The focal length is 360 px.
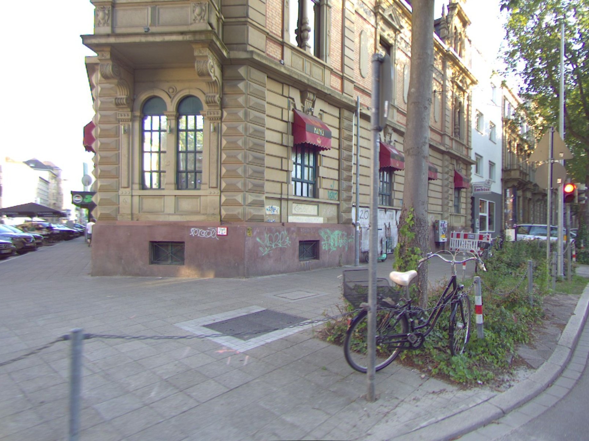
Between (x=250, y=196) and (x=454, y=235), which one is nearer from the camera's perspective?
(x=250, y=196)

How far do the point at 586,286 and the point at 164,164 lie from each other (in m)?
10.9

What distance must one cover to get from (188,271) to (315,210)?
406 cm

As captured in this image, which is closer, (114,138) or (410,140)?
(410,140)

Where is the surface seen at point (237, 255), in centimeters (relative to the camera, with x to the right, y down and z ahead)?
(-134, 80, 860)

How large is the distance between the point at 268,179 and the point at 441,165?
1229 cm

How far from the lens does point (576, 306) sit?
641 cm

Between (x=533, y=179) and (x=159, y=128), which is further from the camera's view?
(x=159, y=128)

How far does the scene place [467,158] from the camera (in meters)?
20.8

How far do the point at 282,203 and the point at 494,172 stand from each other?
23.6 metres

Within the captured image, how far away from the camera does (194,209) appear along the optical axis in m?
8.89

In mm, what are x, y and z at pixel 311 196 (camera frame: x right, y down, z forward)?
(489, -677, 10451)

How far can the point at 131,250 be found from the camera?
8940 millimetres

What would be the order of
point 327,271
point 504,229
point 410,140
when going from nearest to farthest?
point 410,140
point 327,271
point 504,229

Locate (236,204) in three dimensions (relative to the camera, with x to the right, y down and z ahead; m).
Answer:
(-1.36, -0.37, 8.67)

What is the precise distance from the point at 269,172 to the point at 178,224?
2.56 meters

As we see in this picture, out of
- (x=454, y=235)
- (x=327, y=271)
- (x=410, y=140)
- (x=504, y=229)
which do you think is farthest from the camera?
(x=454, y=235)

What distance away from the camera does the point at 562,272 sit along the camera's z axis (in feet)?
34.4

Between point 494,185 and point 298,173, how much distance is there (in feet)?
73.8

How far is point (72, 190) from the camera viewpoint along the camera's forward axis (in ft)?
83.4

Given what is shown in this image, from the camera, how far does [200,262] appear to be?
8.70 metres

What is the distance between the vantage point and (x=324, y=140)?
10.4 meters

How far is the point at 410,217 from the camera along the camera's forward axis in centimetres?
452
